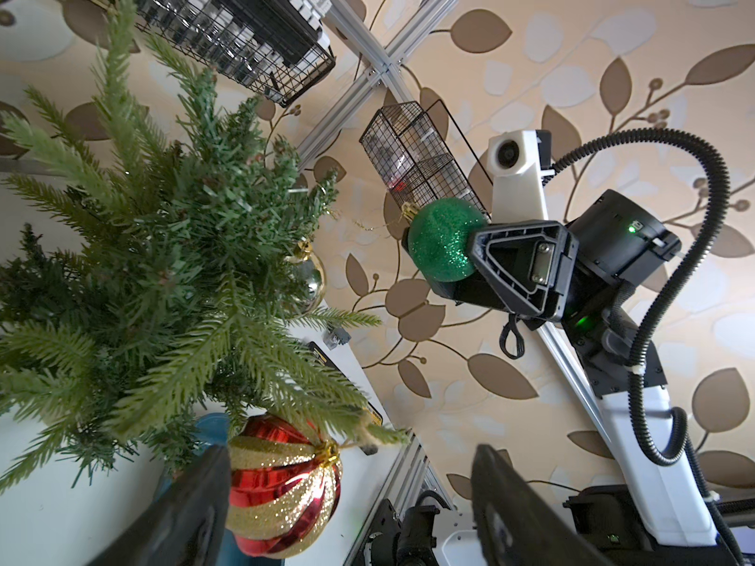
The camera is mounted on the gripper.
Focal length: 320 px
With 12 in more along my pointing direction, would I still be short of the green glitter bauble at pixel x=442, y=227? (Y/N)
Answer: N
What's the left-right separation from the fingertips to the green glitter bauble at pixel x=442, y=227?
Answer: right by 6.5 cm
